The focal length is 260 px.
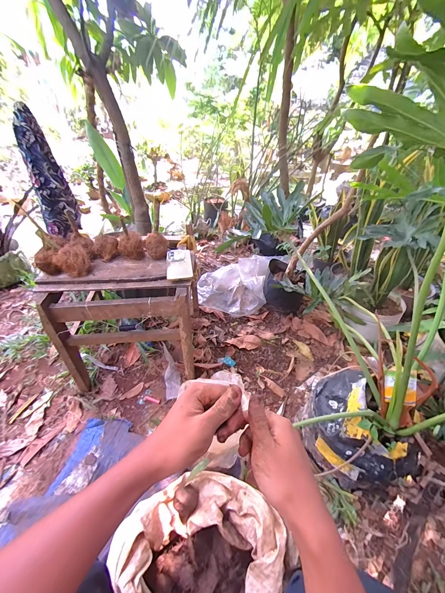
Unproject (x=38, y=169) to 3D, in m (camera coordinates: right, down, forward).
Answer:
(-0.572, -0.393, 0.794)

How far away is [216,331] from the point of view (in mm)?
1195

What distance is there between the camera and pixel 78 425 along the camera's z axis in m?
0.88

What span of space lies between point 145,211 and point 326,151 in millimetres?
1803

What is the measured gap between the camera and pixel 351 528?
26.26 inches

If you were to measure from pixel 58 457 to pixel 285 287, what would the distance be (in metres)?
1.00

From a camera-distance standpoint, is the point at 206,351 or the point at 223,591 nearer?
the point at 223,591

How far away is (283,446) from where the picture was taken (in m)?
0.28

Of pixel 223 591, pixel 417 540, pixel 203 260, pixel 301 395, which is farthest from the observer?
pixel 203 260

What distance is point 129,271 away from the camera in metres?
0.79

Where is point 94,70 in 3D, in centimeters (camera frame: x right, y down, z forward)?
(-49.0, -86.3, 97.8)

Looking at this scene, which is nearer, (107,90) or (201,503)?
(201,503)

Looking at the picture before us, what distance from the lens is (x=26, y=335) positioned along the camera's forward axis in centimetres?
120.3

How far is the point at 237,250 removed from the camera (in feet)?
6.39

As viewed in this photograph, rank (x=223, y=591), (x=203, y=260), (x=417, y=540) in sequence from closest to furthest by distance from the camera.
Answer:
(x=223, y=591)
(x=417, y=540)
(x=203, y=260)

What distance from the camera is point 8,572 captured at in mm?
218

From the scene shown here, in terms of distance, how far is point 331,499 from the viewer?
2.284 feet

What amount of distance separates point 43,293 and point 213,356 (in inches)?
25.47

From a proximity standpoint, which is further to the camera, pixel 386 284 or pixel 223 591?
pixel 386 284

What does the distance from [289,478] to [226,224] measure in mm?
1398

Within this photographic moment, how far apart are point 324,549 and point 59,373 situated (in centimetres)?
112.0

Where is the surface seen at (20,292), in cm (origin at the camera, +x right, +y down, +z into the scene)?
(-119.2, -2.3, 151.6)

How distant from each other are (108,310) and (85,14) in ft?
4.16
